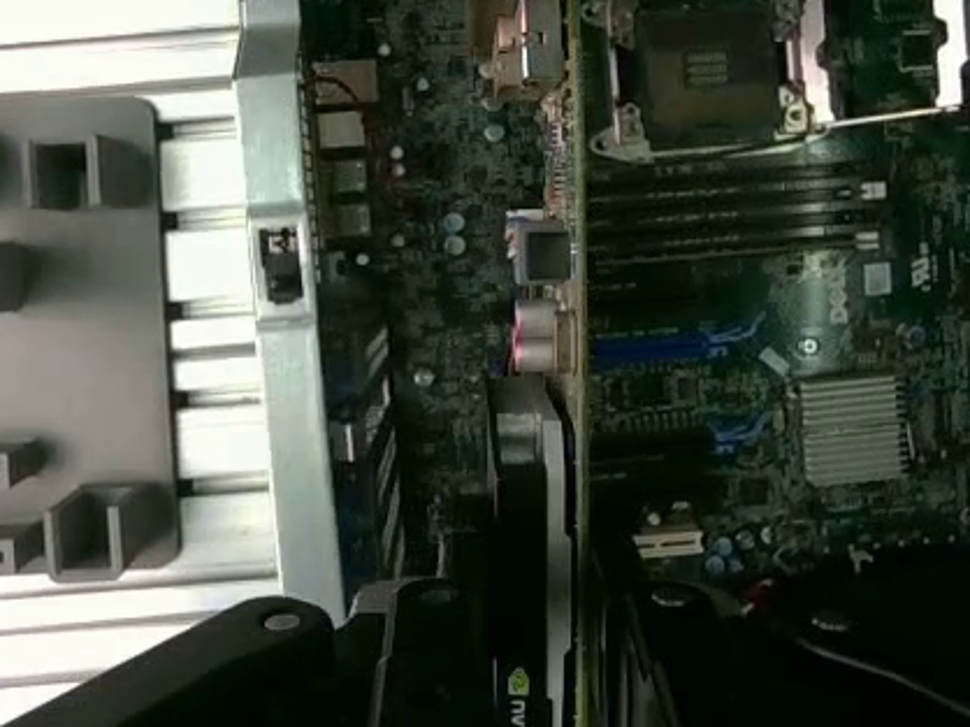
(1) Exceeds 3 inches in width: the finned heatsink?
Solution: No
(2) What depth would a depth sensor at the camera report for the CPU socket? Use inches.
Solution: 15.1 inches
